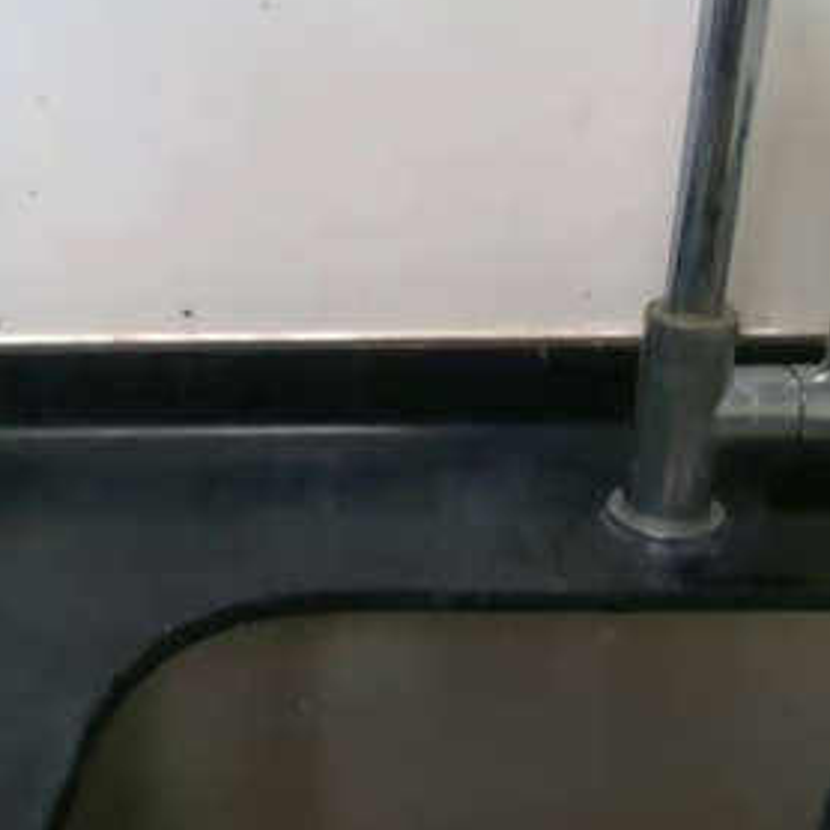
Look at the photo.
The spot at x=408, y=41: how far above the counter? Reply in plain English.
Its height is 0.200 meters.
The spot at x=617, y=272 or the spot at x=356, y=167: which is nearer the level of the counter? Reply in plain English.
The spot at x=617, y=272 is lower.
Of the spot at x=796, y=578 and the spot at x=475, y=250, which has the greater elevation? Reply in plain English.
It's the spot at x=475, y=250.
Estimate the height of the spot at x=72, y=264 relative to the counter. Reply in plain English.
Its height is 0.090 meters.
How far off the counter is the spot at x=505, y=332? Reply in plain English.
Its height is 0.048 meters.
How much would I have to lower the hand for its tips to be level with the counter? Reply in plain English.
I'd estimate 0.172 meters.
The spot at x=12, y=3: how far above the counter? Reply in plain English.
Its height is 0.222 meters.
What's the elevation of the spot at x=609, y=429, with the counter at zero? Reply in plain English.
Its height is 0.000 meters.
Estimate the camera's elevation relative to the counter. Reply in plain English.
It's 0.243 meters up.
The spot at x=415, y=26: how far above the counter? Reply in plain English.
It's 0.207 meters up.
